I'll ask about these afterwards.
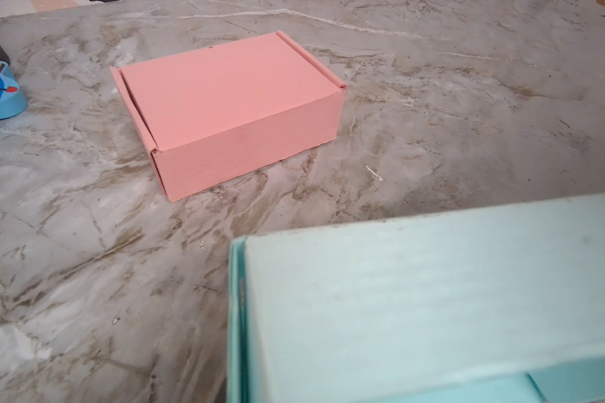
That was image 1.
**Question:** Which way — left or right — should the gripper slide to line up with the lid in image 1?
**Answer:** left

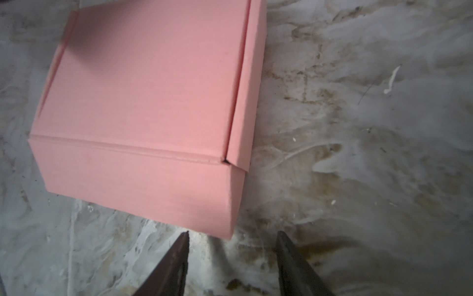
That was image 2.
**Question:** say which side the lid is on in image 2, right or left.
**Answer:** left

